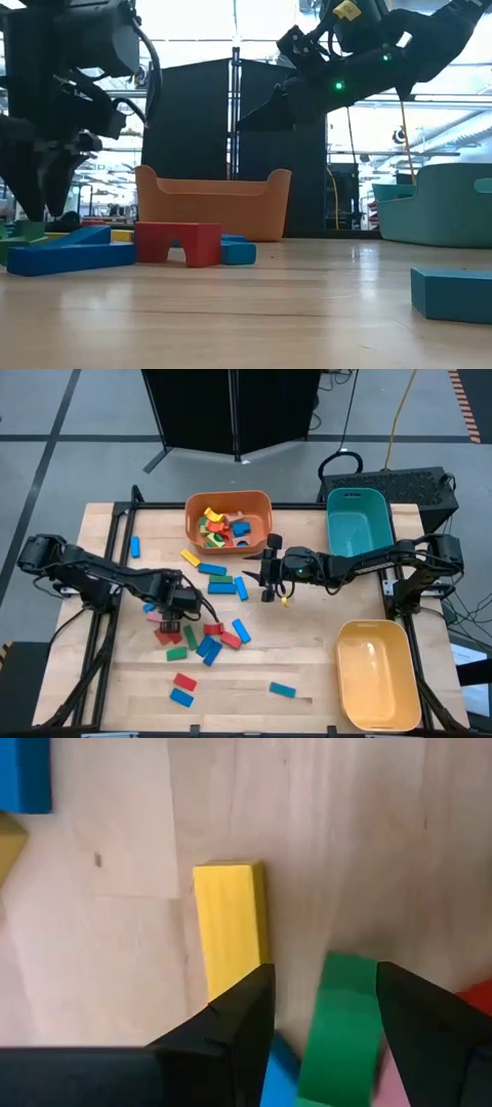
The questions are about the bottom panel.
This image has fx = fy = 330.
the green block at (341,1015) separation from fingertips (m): 0.018
